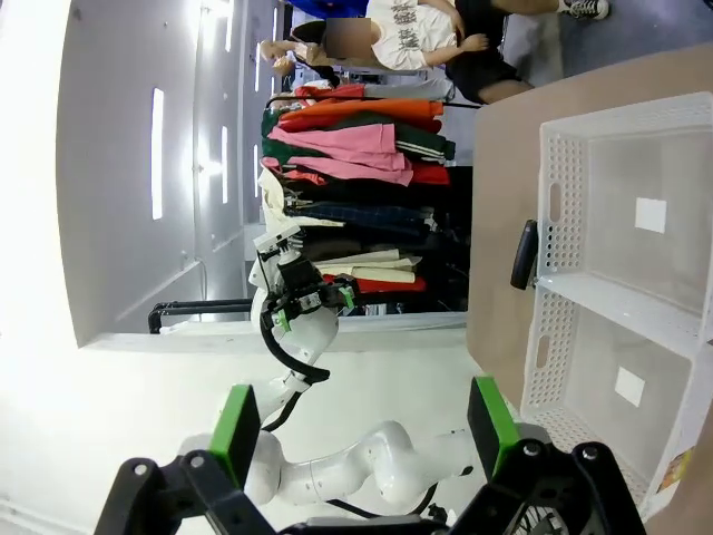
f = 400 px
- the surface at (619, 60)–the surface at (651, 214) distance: 1.21 meters.
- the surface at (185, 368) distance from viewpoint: 1.85 meters.
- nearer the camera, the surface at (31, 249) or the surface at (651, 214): The surface at (651, 214).
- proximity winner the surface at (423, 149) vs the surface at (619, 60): The surface at (619, 60).
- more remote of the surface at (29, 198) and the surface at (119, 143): The surface at (119, 143).
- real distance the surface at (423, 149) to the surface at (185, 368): 1.53 meters.
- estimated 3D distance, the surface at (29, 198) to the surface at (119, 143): 0.83 meters.
